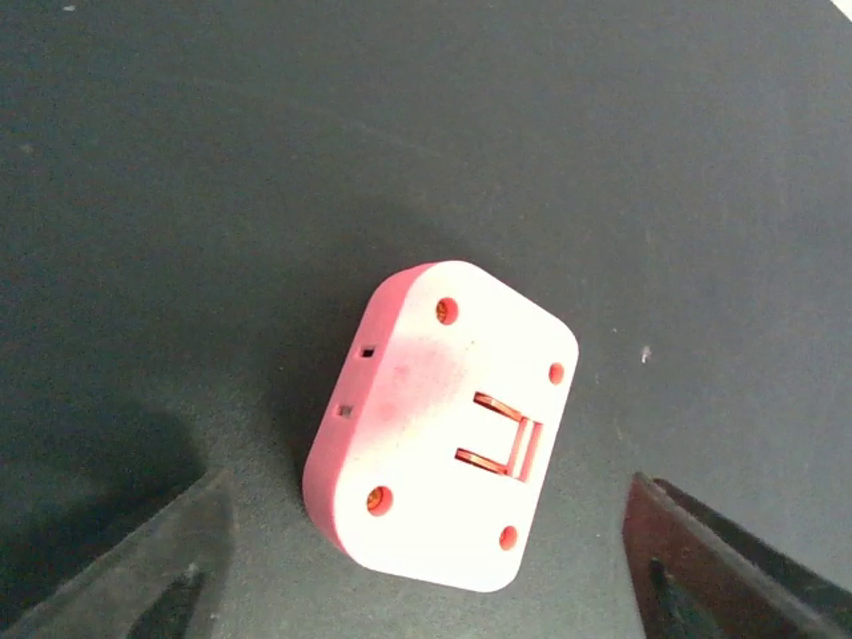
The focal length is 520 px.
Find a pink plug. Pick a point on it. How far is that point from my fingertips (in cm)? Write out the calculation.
Where the fingertips would meet: pixel (430, 504), depth ≈ 9.6 cm
Pink plug: pixel (430, 455), depth ≈ 10.6 cm
Forward = object depth - fingertip depth = 10.6 - 9.6 = 1.0 cm
Right of the fingertips ≈ 0.0 cm
Down from the fingertips ≈ -0.6 cm
Distance = √(forward² + right² + down²) = √(1.0² + 0.0² + (-0.6)²) = 1.2 cm
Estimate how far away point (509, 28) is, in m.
0.143
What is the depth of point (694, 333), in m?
0.194
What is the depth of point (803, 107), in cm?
25.1
